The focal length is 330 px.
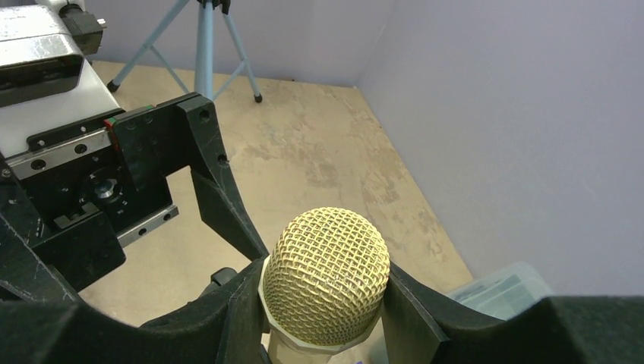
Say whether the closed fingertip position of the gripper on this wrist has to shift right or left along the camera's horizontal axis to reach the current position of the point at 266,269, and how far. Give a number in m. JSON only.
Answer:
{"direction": "left", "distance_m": 0.020}

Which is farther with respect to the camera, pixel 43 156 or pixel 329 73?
pixel 329 73

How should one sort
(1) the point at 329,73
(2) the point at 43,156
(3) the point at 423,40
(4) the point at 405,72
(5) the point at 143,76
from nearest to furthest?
(2) the point at 43,156 < (5) the point at 143,76 < (3) the point at 423,40 < (4) the point at 405,72 < (1) the point at 329,73

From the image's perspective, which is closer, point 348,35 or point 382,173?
point 382,173

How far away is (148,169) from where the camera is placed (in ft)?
0.69

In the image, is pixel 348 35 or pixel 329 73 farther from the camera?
pixel 329 73

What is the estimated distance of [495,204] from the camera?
0.66 metres

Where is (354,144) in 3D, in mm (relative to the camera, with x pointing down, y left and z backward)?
(-107, -68, -854)

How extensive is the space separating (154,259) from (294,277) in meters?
0.47

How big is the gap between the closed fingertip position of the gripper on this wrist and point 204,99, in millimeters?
139

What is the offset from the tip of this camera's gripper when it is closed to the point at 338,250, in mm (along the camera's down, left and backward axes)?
(-15, -6, 39)

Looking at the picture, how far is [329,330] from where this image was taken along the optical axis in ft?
0.35

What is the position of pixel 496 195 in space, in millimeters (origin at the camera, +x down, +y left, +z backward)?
(19, -337, -656)

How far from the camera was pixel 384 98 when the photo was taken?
3.102ft

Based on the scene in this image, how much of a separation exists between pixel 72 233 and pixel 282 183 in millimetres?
500

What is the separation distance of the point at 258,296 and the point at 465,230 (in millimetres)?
689

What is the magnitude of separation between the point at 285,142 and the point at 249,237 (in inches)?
22.13

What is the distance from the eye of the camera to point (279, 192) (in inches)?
26.13

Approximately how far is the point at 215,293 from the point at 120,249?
161mm

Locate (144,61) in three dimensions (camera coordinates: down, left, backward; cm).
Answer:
(-29.5, 43.3, -77.1)

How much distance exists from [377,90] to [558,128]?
0.52 m

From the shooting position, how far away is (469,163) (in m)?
0.71

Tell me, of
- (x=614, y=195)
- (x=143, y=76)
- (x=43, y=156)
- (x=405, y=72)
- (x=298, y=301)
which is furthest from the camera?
(x=405, y=72)

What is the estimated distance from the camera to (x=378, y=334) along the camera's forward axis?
1.776ft

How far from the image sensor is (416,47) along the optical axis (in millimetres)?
834

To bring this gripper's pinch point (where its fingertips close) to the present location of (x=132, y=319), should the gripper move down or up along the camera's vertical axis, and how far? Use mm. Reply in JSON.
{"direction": "down", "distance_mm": 143}

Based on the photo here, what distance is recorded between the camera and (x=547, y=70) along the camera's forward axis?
569 mm
